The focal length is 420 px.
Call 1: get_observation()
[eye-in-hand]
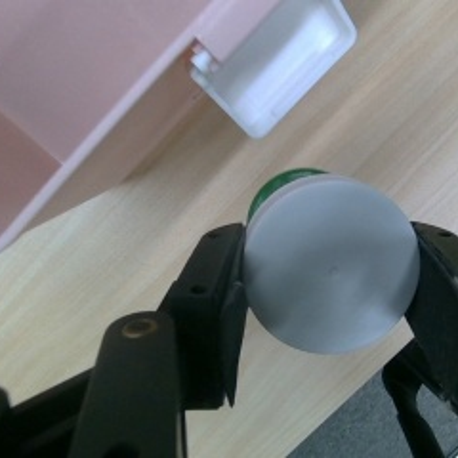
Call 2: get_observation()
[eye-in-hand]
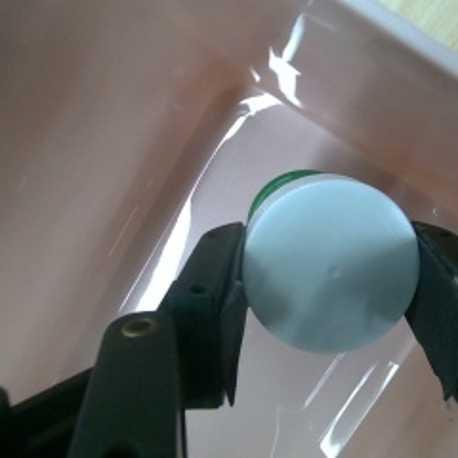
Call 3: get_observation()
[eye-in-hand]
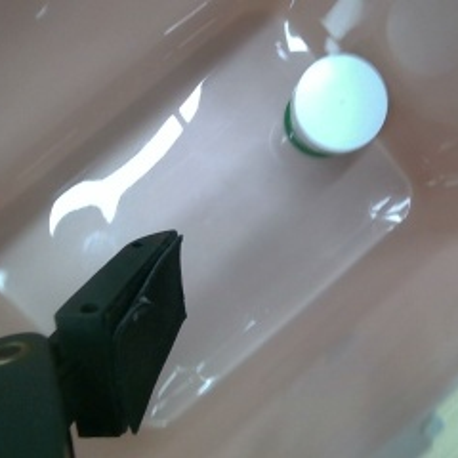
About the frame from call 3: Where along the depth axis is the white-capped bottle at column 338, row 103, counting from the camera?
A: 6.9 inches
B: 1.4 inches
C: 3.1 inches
A
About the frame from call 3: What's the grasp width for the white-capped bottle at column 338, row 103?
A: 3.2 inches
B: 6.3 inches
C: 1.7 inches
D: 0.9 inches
C
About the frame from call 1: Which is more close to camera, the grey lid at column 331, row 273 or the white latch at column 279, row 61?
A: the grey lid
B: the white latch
A
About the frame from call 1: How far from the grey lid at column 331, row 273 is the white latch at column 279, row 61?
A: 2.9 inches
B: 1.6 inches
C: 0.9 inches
A
